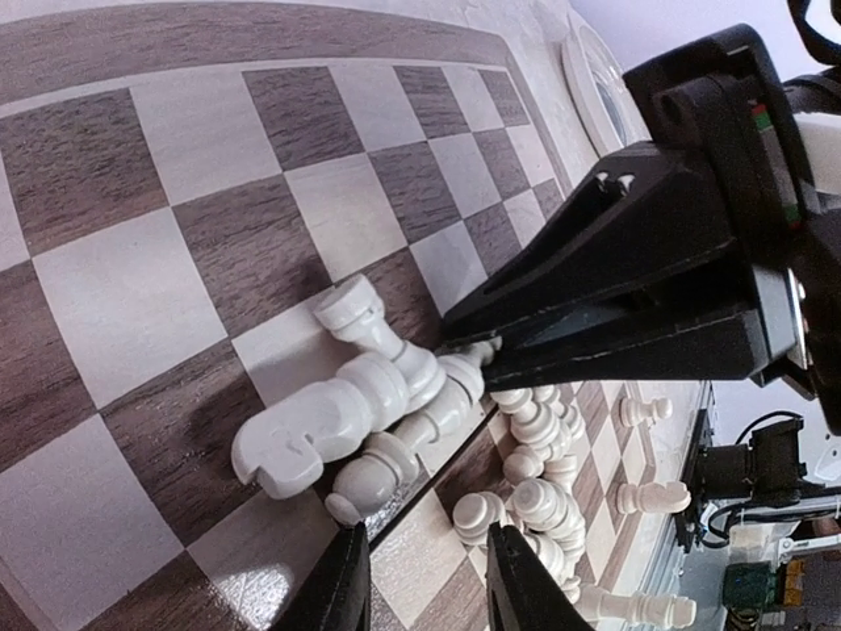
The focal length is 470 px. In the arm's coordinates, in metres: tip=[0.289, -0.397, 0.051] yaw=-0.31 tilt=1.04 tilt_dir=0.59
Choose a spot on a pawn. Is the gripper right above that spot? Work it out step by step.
Pawn: pixel (647, 498)
Going straight down, the gripper lands at: (380, 537)
Gap right in the picture ≈ 0.162 m
Gap up in the picture ≈ -0.011 m (measured parallel to the ground, though from here the point appears above the landing spot)
Picture right, in the arm's axes = (cos(yaw), sin(yaw)) = (cos(-0.31), sin(-0.31)) = (0.952, -0.305)
Picture up, in the arm's axes = (-sin(yaw), cos(yaw)) = (0.305, 0.952)
Move = gap right × picture right + gap up × picture up = 0.162 × (0.952, -0.305) + (-0.011) × (0.305, 0.952) = (0.151, -0.060) m
Target = tip + move = (0.289, -0.397) + (0.151, -0.060) = (0.440, -0.457) m
Distance to move = √(0.151² + (-0.060)²) = 0.162 m
Lined up (within 0.02 m)? 0.162 ≥ 0.02, so no
